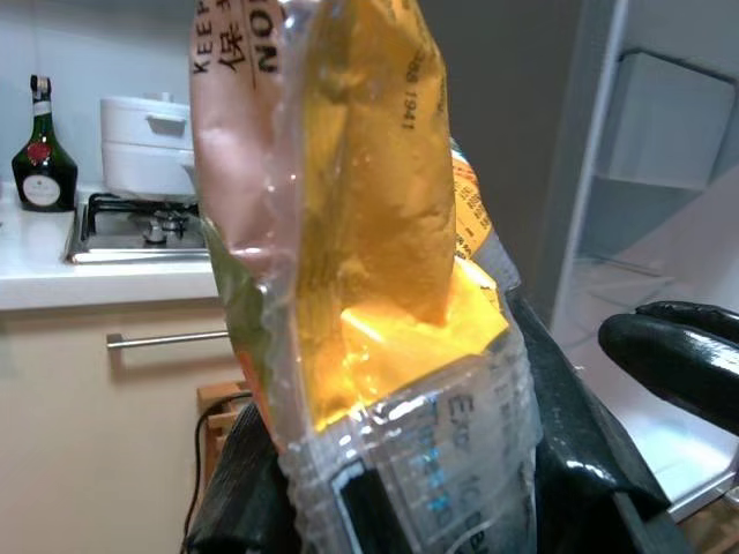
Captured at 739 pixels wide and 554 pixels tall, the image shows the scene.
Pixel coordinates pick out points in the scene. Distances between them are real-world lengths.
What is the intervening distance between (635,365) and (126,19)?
968 millimetres

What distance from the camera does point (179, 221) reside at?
72.2cm

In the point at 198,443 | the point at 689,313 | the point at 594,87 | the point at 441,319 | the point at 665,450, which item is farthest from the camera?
the point at 198,443

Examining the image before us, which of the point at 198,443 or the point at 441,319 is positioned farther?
the point at 198,443

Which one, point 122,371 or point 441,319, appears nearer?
point 441,319

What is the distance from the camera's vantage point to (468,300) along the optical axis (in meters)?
0.061

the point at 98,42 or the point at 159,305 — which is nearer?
the point at 159,305

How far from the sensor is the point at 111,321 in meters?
0.557

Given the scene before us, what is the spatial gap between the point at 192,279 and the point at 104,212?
11.61 inches

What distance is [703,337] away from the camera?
5.26 inches

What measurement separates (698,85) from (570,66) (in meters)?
0.321

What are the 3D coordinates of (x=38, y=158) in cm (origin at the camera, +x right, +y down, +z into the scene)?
(-53.3, -19.9, 74.6)

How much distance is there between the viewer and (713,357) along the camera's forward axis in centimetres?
12.7

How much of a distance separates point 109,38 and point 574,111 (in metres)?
0.869

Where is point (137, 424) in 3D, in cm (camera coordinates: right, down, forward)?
(-30.2, 18.4, 60.6)

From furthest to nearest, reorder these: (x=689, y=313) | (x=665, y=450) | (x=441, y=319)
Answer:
(x=665, y=450) → (x=689, y=313) → (x=441, y=319)

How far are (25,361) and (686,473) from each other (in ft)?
2.327

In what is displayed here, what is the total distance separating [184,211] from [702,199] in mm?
717

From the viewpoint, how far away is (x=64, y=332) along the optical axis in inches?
21.03

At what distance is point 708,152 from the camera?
0.484m

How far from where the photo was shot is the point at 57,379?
1.784ft

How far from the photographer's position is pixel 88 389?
0.565 metres

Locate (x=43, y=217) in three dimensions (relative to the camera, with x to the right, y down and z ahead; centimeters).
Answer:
(-52.4, -10.4, 74.3)
